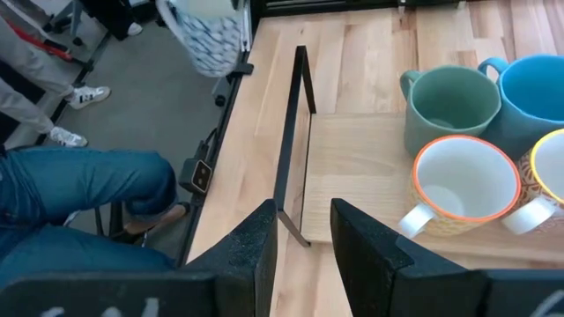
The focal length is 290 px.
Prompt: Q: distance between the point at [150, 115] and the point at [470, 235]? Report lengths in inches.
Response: 68.0

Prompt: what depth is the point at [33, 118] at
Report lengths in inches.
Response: 61.0

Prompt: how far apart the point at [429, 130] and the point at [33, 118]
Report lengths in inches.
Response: 77.9

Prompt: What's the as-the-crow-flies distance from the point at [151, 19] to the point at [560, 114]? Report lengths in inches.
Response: 101.0

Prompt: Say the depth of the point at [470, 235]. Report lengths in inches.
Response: 13.1

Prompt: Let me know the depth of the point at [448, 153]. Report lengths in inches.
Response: 11.2

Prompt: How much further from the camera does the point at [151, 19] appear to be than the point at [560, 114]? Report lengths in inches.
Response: 75.3

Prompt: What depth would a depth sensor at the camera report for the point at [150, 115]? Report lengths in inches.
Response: 66.6

